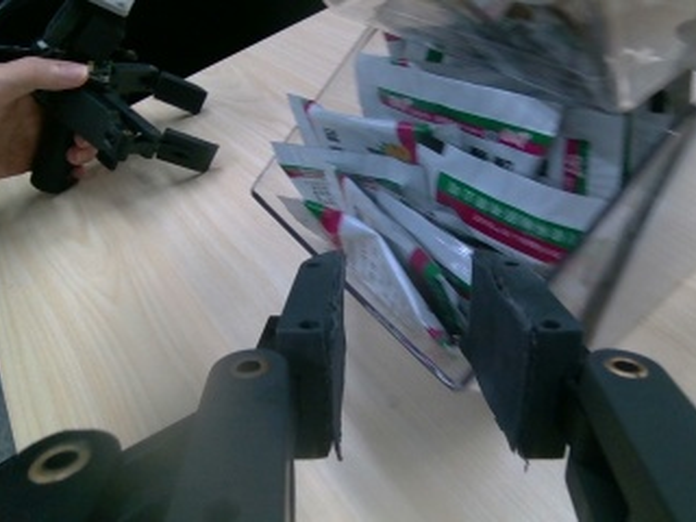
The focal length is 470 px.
What distance is the spot at pixel x=268, y=85 from the camera at in inches?
=> The depth is 17.2 in.
What distance is the spot at pixel x=11, y=66 from the camera at in inches?
=> The depth is 11.6 in.
What distance is the spot at pixel x=233, y=199 from the camera at in inches?
=> The depth is 13.3 in.
What distance is the spot at pixel x=666, y=275 from the camera at in inches?
=> The depth is 7.6 in.
